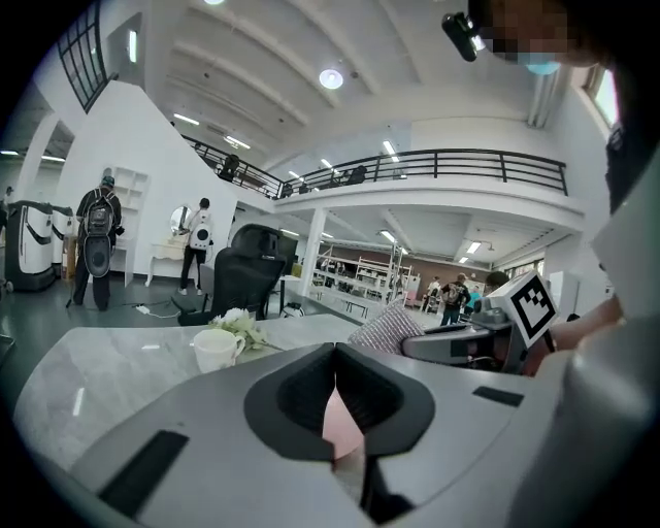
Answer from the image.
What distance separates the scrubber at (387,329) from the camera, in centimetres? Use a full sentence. The z-distance from the camera to the scrubber at (387,329) is 18.9 cm.
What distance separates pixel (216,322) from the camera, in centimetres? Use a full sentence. The z-distance from the camera to pixel (216,322) is 41.8 cm.
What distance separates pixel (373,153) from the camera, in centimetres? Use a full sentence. The z-distance from the camera to pixel (373,153) is 350.8 cm.
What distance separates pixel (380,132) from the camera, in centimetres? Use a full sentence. The z-distance from the camera to pixel (380,132) is 315.9 cm.
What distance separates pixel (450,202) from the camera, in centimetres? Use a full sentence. The z-distance from the camera to pixel (450,202) is 206.8 cm.
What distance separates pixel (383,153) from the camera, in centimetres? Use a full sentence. The z-distance from the camera to pixel (383,153) is 341.6 cm.
